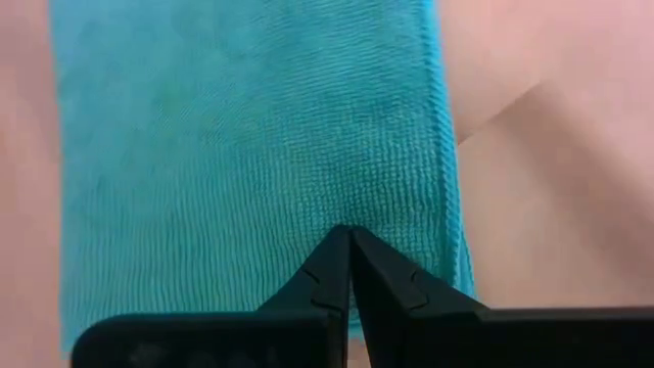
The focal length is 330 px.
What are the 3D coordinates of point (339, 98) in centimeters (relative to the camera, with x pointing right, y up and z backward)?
(0.5, 2.8, -11.0)

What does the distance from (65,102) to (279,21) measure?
0.100m

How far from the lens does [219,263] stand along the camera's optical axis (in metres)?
0.119

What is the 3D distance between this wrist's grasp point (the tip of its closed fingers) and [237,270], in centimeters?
4.4

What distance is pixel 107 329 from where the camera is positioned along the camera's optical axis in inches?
1.34

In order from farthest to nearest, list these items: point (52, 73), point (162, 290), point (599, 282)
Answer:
point (52, 73), point (162, 290), point (599, 282)

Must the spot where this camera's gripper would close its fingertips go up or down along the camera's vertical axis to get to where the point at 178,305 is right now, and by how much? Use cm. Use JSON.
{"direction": "down", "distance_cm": 2.6}

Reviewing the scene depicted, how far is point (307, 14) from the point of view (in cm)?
11.5

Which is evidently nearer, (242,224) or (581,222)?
(581,222)

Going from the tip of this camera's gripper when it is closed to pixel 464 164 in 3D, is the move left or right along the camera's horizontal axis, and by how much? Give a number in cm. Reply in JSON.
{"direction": "right", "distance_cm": 3.2}

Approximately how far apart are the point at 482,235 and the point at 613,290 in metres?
0.037

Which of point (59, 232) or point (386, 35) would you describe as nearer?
point (386, 35)

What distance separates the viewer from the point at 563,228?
95mm

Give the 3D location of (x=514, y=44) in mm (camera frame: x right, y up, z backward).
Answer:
(57, 42, -100)

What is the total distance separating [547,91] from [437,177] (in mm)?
41

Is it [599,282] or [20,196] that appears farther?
[20,196]

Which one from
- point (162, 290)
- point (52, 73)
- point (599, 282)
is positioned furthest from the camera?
point (52, 73)

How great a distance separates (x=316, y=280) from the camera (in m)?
0.068

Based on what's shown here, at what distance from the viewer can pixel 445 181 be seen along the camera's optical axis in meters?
0.100

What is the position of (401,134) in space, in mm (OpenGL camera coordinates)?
(24, 15, -105)

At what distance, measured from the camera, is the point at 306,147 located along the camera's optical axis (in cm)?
11.3

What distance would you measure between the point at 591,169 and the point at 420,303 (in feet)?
0.236

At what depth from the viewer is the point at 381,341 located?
0.245 ft

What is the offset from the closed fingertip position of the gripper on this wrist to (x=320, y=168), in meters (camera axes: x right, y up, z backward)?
(-0.012, 0.024, -0.002)

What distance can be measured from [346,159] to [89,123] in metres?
0.110

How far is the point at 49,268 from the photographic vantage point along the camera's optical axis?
0.140m

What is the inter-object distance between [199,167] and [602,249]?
0.130m
